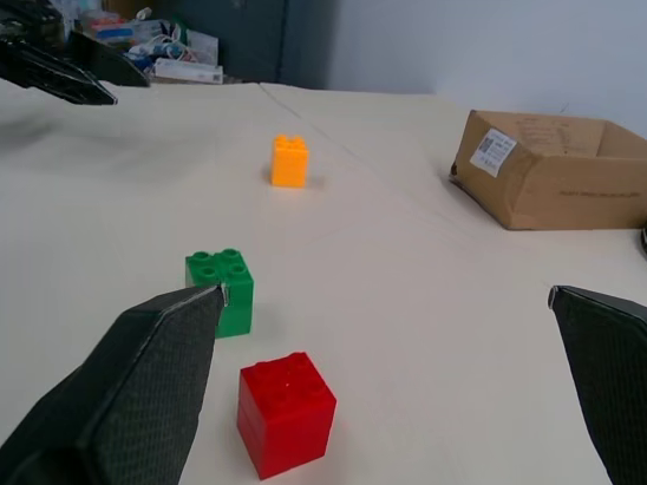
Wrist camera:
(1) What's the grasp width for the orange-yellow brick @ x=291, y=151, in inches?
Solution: Best guess: 1.3 in.
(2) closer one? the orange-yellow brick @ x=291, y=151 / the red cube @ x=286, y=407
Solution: the red cube
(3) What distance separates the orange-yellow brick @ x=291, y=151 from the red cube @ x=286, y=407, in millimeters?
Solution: approx 293 mm
